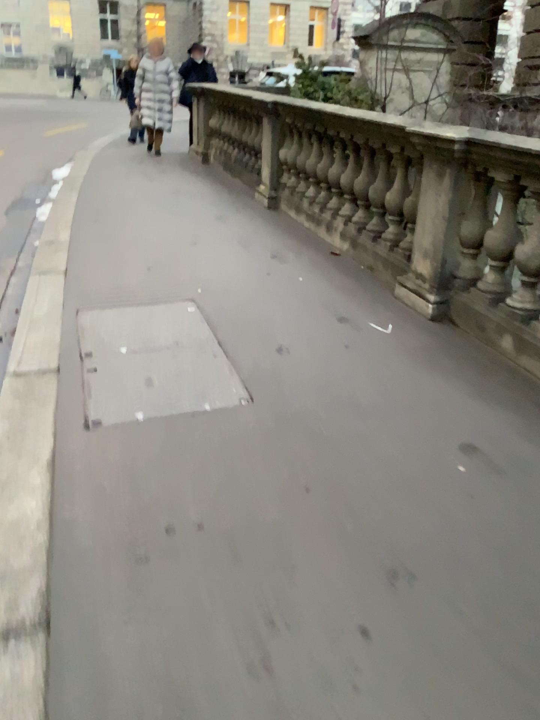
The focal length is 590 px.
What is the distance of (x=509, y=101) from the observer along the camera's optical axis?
3688 mm

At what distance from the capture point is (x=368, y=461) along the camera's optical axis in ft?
7.52

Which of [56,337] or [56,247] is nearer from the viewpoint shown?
[56,337]

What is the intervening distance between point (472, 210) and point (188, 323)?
68.2 inches

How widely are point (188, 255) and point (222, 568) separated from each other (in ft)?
10.4

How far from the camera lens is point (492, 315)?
10.8ft

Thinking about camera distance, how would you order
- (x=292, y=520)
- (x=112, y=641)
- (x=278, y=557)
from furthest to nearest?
1. (x=292, y=520)
2. (x=278, y=557)
3. (x=112, y=641)

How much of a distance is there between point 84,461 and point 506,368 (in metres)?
2.10

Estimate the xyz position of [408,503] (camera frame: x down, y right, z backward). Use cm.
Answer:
(53, 48, -207)

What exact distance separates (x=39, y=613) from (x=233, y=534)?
0.60 meters

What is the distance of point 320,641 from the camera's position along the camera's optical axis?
1.57m

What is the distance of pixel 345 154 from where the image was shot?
4832 millimetres

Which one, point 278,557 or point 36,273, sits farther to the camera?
point 36,273

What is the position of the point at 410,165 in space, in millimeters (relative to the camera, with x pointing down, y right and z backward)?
(-1226, 933, -3912)

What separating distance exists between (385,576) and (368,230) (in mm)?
3285

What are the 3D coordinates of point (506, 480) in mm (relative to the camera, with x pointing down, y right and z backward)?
(478, 881, -2205)

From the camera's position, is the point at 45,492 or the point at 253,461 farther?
the point at 253,461

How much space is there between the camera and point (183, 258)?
179 inches

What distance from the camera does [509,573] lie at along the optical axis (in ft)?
5.90

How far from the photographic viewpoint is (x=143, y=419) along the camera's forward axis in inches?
99.6

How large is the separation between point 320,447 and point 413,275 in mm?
1870

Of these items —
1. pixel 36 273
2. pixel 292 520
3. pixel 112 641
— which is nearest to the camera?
pixel 112 641

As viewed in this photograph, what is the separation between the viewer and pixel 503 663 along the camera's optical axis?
1523mm
